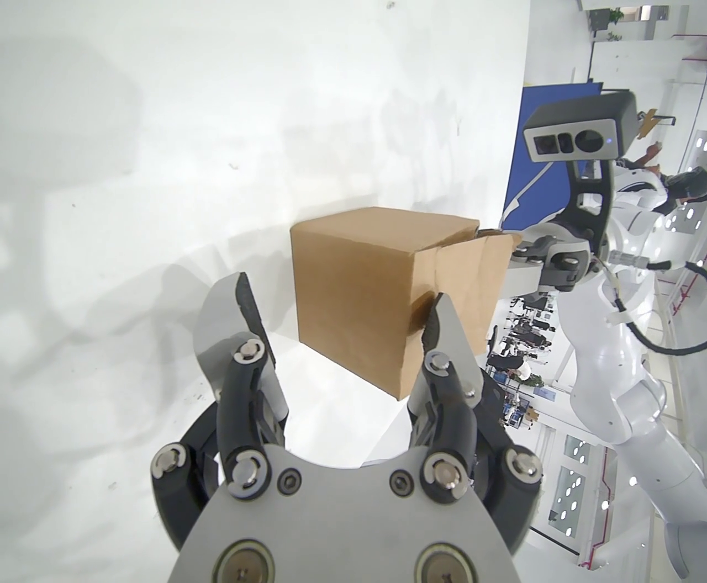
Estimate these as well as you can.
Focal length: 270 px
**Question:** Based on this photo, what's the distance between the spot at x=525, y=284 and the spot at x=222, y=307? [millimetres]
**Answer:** 197 mm

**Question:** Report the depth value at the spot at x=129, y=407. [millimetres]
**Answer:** 112 mm

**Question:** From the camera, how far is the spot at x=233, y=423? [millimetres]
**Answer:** 68 mm

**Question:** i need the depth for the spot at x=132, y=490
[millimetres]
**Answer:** 121 mm

